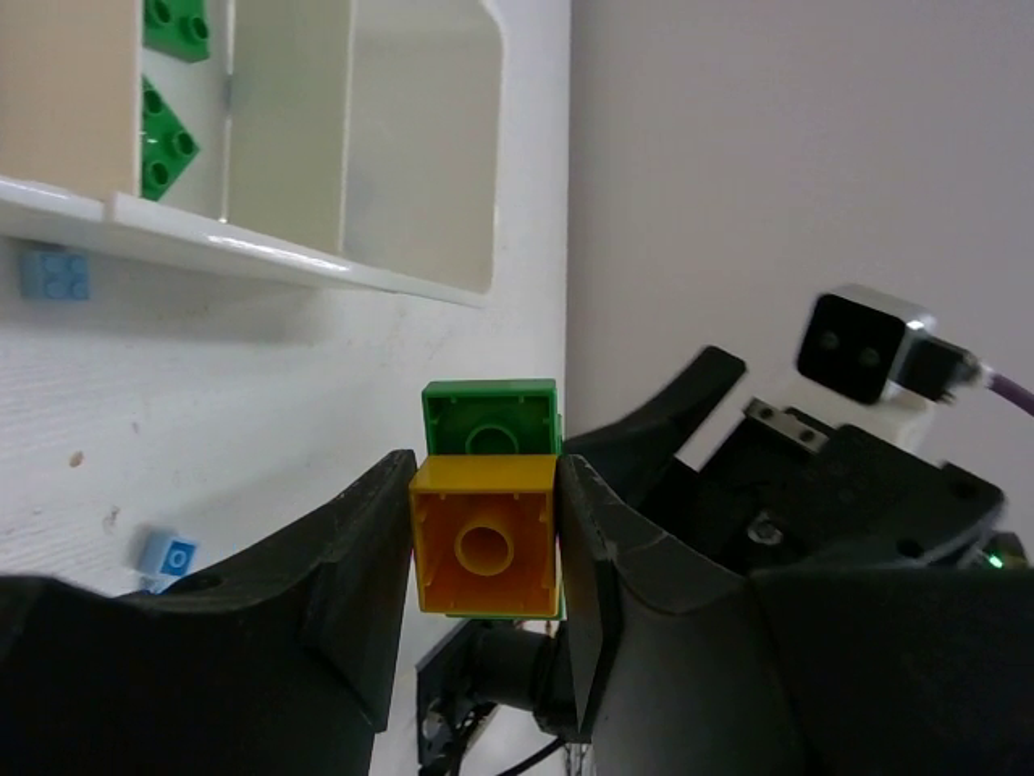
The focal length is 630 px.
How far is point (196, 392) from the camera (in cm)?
26.7
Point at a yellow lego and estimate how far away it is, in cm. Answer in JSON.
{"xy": [479, 508], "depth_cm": 13.6}
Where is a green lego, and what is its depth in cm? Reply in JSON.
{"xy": [472, 416], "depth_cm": 15.2}
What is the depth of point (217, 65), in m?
0.258
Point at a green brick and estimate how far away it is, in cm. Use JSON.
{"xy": [178, 33], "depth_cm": 23.0}
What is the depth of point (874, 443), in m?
0.243
